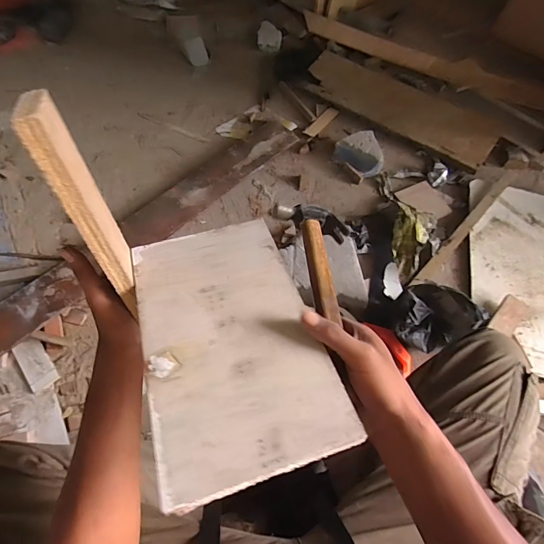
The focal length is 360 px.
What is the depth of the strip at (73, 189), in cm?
31.6
